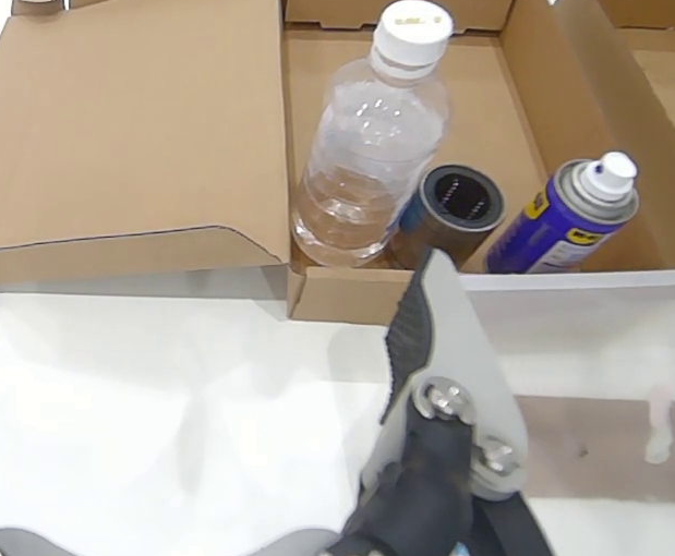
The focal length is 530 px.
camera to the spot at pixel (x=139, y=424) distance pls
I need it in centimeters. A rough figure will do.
About 30 cm from the camera.

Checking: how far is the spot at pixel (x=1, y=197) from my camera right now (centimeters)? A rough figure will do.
34 cm from the camera.

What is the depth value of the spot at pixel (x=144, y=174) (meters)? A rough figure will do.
About 0.34 m.

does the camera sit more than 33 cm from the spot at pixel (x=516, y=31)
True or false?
True.

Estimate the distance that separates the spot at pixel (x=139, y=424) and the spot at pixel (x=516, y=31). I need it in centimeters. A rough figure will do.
Best guess: 46 cm.

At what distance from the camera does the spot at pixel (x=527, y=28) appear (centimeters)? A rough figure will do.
Roughly 49 cm.

